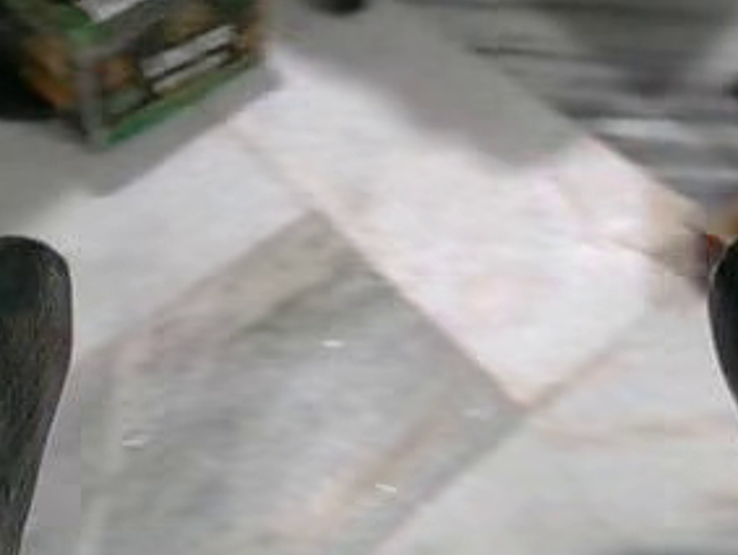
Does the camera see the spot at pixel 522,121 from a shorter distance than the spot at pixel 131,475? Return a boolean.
false
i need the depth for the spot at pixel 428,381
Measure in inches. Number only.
36.3
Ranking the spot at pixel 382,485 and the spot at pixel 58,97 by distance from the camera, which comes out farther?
spot at pixel 58,97
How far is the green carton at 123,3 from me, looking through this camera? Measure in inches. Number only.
40.0
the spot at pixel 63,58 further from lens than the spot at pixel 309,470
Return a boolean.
true
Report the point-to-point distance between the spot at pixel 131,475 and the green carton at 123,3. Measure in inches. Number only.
17.9
